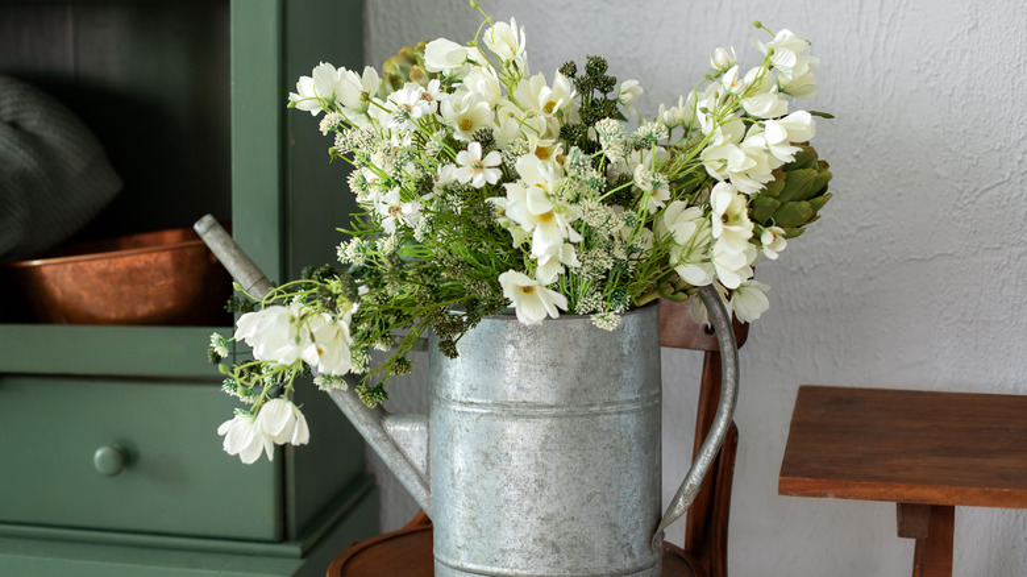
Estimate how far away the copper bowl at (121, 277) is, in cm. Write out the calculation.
Endpoints: (12, 277), (230, 278)
True size ≈ 27.3 cm
Size in the image = √((230 − 12)² + (278 − 277)²) = 218 px
Focal length ≈ 860 px
Distance from the camera = focal length × true size ÷ size in the image = 860 × 27.3 ÷ 218 = 107.7 cm
